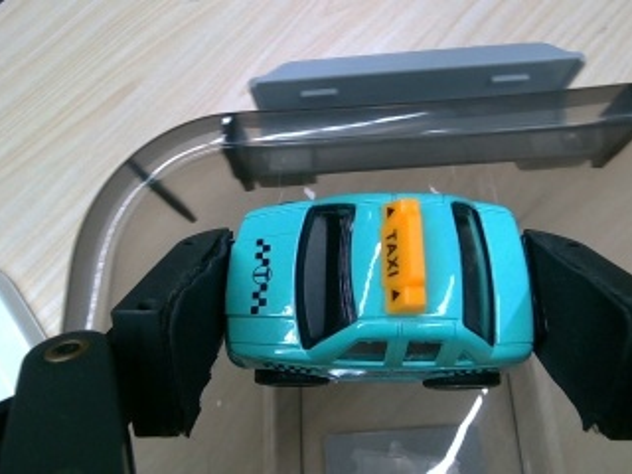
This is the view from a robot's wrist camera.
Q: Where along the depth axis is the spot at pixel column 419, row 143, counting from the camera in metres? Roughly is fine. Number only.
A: 0.10
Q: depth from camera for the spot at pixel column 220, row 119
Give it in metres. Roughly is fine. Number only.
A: 0.10
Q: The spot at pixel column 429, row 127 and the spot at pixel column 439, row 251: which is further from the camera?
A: spot at pixel column 429, row 127
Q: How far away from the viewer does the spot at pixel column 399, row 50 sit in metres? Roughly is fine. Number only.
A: 0.25
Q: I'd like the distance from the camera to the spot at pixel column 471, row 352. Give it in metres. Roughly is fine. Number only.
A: 0.08
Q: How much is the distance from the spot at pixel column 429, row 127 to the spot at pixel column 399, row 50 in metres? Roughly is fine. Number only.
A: 0.17
